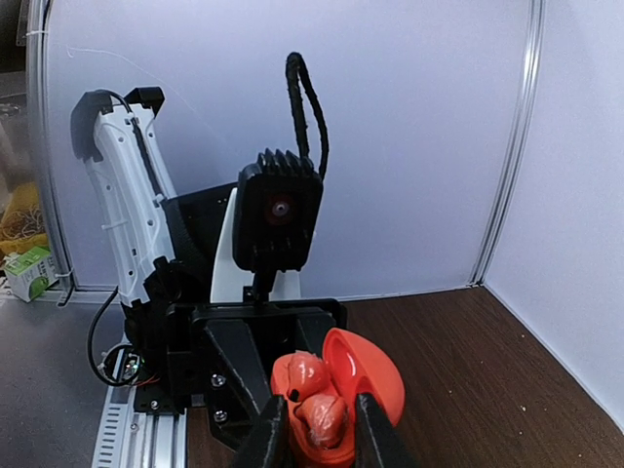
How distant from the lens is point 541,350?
56.6 cm

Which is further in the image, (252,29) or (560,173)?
(560,173)

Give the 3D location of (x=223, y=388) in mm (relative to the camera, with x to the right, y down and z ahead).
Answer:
(-42, 70, 134)

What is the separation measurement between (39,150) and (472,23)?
34.89 inches

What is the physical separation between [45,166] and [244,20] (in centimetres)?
44.3

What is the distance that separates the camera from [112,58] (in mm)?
432

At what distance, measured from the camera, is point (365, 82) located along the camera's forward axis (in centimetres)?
56.2

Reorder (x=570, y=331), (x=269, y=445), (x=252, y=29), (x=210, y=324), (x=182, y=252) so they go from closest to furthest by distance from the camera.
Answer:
1. (x=269, y=445)
2. (x=210, y=324)
3. (x=182, y=252)
4. (x=252, y=29)
5. (x=570, y=331)

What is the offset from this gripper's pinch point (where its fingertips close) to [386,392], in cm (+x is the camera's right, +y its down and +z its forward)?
(2.0, -0.5, 0.0)

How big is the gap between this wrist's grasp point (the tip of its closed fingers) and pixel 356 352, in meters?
0.02

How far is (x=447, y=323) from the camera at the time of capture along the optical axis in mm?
647

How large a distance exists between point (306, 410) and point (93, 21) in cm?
63.3

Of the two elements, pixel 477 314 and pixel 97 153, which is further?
pixel 477 314

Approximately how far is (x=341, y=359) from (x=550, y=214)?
0.72 m

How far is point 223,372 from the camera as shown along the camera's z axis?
12.7 cm

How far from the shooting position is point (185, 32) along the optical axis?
1.471 feet

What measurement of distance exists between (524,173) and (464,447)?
62.2 centimetres

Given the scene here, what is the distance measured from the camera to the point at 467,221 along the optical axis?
30.02 inches

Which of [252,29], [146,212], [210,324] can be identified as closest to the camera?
[210,324]

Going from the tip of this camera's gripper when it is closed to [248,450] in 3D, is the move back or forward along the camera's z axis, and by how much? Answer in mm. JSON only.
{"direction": "back", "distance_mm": 30}

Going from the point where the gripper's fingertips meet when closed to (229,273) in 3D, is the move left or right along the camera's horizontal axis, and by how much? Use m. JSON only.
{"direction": "left", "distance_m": 0.048}

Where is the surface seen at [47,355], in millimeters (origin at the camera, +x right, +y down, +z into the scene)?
(-468, 214, 413)

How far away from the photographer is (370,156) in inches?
24.75

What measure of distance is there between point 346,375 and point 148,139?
0.30 meters

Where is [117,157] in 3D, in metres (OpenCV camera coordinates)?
(-0.194, -0.073, 0.277)

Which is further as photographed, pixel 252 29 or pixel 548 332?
pixel 548 332

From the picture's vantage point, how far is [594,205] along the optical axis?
49.7cm
